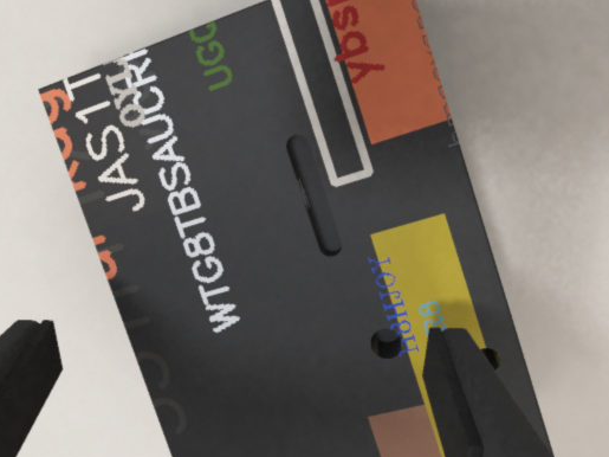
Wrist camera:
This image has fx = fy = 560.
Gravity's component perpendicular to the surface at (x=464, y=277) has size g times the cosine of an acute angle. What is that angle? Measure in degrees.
about 0°

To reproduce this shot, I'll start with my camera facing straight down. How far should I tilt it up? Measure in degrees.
about 14°

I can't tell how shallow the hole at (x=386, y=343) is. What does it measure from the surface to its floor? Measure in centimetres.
about 1 cm

